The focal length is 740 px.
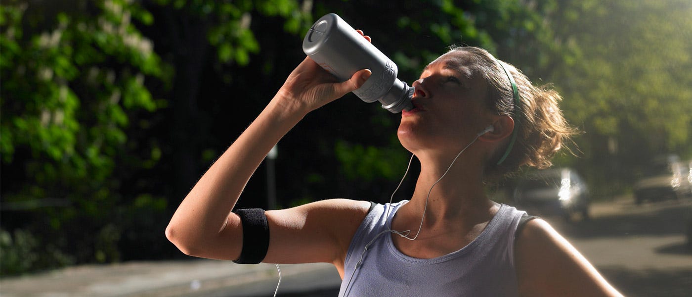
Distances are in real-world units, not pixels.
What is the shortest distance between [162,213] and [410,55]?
28.1 ft

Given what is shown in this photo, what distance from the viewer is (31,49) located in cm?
823

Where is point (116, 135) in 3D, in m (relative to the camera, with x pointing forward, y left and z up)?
(10.13, 3.14, 0.17)

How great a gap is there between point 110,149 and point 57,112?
182cm

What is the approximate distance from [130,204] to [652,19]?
10.6 meters

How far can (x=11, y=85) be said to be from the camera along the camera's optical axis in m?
8.22

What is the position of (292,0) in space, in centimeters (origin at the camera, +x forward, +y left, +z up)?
(874, 63, 175)

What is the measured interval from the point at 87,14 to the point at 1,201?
4.10 m

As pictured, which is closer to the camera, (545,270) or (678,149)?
(545,270)

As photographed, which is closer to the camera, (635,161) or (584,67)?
(635,161)

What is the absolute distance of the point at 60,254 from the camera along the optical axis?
10781mm

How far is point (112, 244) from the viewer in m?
11.5

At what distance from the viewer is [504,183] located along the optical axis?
1453 mm

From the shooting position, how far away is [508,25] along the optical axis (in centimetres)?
521

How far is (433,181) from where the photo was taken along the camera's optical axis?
1288 mm

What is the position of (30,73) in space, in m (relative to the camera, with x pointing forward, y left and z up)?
(8.38, 3.58, 0.85)

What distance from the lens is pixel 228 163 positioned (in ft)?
4.00

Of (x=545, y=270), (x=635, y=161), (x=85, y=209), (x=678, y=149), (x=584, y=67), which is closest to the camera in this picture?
(x=545, y=270)

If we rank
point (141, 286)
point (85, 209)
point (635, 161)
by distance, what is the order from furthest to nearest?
1. point (85, 209)
2. point (141, 286)
3. point (635, 161)

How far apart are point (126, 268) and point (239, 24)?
422 cm

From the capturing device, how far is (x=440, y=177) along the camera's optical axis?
125 centimetres

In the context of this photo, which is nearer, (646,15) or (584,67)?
(646,15)

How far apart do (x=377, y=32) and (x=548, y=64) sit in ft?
6.28
